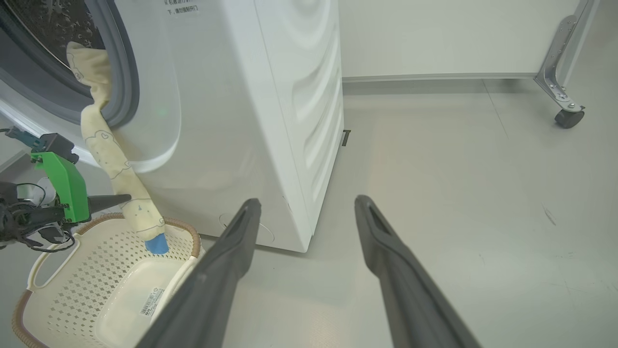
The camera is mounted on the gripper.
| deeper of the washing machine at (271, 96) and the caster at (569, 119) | The caster |
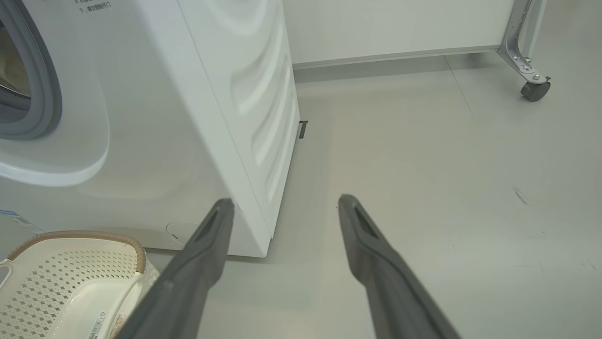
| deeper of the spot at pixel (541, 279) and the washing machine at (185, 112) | The spot at pixel (541, 279) |
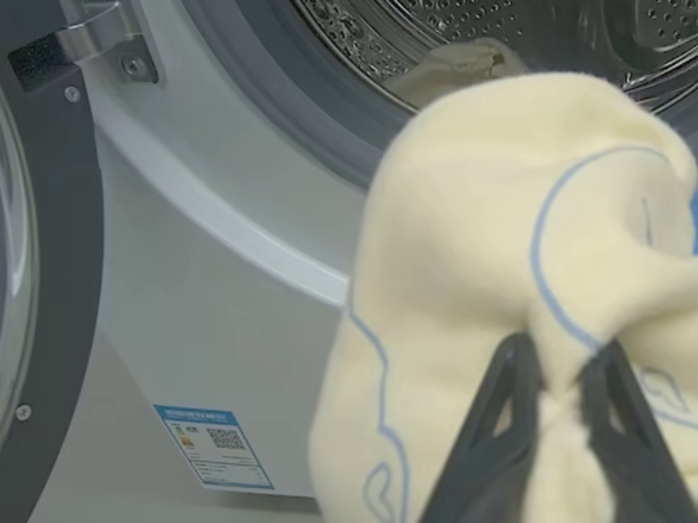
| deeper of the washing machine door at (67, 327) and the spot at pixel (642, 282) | The washing machine door at (67, 327) |
